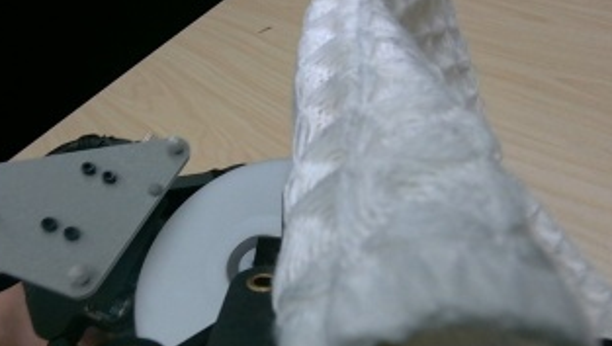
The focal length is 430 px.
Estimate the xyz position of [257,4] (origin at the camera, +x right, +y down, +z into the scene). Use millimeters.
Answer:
(-56, -190, 484)

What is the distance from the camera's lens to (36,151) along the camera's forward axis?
423mm

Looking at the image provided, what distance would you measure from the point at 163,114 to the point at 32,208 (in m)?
0.294

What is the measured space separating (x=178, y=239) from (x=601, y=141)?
0.249 meters

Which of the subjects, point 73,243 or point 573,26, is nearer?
point 73,243

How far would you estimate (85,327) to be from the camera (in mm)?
166

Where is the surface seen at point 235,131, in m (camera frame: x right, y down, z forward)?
(-0.059, -0.034, 0.354)

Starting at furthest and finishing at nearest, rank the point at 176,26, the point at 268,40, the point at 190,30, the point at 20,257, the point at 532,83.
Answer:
the point at 176,26
the point at 190,30
the point at 268,40
the point at 532,83
the point at 20,257

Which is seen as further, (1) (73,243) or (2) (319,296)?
(1) (73,243)

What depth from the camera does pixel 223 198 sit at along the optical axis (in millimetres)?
140

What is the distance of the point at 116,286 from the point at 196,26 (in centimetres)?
41.0

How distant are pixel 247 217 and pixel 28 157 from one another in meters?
0.391

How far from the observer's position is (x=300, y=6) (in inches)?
17.90

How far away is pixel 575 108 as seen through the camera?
0.905 feet

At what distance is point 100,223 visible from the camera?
0.124 m

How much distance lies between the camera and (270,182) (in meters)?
0.139

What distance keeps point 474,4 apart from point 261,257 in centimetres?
35.5

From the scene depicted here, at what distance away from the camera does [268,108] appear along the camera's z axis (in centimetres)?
36.1

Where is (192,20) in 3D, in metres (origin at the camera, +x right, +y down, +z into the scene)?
(-0.161, -0.216, 0.602)

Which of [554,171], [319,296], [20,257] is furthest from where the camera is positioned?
[554,171]

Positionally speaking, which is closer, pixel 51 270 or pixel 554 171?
pixel 51 270

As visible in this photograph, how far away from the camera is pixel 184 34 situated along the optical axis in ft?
1.611

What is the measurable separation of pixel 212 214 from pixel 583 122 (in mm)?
244
